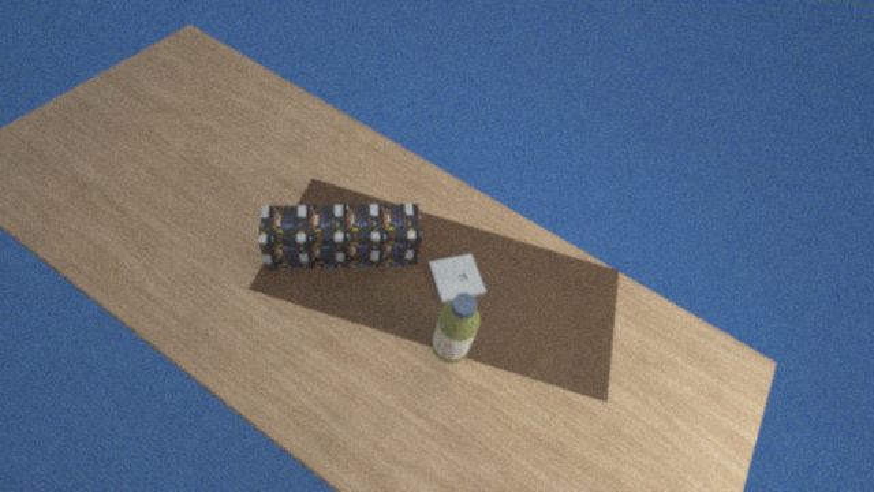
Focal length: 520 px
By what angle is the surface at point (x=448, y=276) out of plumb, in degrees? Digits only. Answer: 90
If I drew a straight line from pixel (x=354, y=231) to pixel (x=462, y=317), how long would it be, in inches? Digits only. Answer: 8.4
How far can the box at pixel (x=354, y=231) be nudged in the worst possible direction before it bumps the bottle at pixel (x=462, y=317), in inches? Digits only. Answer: 4.6
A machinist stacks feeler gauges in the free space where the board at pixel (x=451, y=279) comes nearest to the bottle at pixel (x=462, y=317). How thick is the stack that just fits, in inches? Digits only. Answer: 1.7
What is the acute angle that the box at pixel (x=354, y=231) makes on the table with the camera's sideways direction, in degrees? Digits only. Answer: 7
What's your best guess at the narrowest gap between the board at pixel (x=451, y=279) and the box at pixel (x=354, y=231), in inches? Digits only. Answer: 0.7
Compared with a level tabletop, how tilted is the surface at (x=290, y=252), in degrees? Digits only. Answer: 90
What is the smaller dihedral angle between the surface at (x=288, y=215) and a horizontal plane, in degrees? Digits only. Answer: 0
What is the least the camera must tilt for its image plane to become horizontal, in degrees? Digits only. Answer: 34
